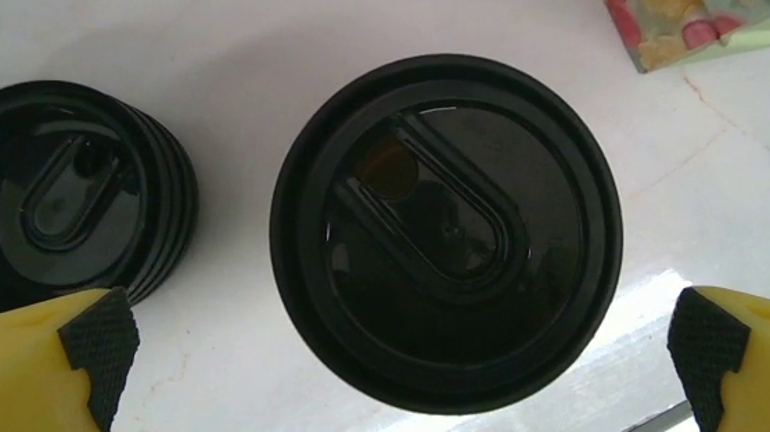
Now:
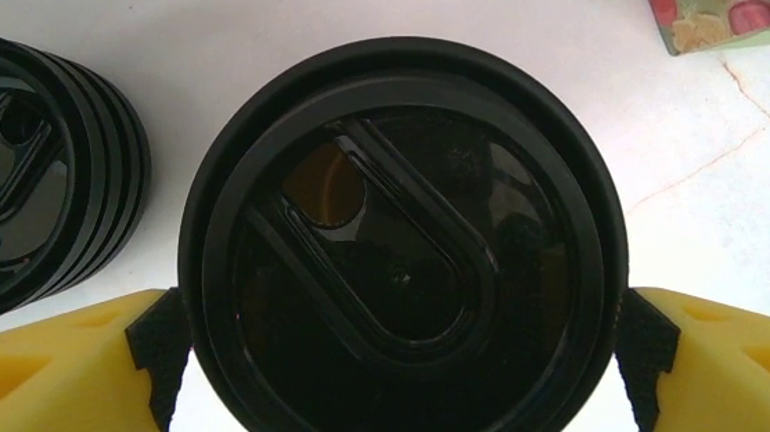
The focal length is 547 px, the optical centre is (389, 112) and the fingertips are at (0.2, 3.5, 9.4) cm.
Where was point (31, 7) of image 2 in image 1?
[81, 62]
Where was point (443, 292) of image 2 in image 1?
[487, 240]
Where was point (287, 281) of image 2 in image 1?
[367, 238]
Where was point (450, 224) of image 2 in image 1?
[487, 187]
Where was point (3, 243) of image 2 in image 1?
[77, 265]
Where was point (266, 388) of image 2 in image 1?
[351, 318]
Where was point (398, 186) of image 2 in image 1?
[445, 162]
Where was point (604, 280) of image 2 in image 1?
[604, 229]
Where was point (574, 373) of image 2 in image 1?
[587, 296]
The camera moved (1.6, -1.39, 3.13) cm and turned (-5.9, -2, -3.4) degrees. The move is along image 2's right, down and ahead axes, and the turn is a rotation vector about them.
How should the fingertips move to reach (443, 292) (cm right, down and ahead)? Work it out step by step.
Same point in image 1: (487, 240)
Lens distortion: small
Corrected for the turn = (487, 240) rotated by (5.9, 2, 3.4) degrees = (499, 188)
Shift in y = 188 - 292 = -104 px
Pixels from centre = 188 - 112 = 76 px
Depth = (focal length · move down - pixels from centre · move ahead) / shift = (547 · (-1.39) - 76 · 3.13) / (-104) = (-760.33 - 237.88) / (-104) = -998.21 / (-104) = 9.6 cm
Right of the camera = (x - centre x) · depth / focal length = (443 - 389) · 9.6 / 547 = 0.9 cm
Down from the camera = (y - centre y) · depth / focal length = (292 - 112) · 9.6 / 547 = 3.2 cm
From the fingertips = (right, down, depth) - fingertips = (0.9, 3.2, 9.6) - (0.2, 3.5, 9.4) = (0.7, -0.3, 0.2) cm
Between the fingers? yes
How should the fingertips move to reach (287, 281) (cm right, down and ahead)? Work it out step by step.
Same point in image 1: (367, 238)
Lens distortion: small
Corrected for the turn = (367, 238) rotated by (5.9, 2, 3.4) degrees = (381, 179)
Shift in y = 179 - 281 = -102 px
Pixels from centre = 179 - 112 = 67 px
Depth = (focal length · move down - pixels from centre · move ahead) / shift = (547 · (-1.39) - 67 · 3.13) / (-102) = (-760.33 - 209.71) / (-102) = -970.04 / (-102) = 9.5 cm
Right of the camera = (x - centre x) · depth / focal length = (287 - 389) · 9.5 / 547 = -1.8 cm
Down from the camera = (y - centre y) · depth / focal length = (281 - 112) · 9.5 / 547 = 2.9 cm
From the fingertips = (right, down, depth) - fingertips = (-1.8, 2.9, 9.5) - (0.2, 3.5, 9.4) = (-2.0, -0.6, 0.1) cm
Between the fingers? yes
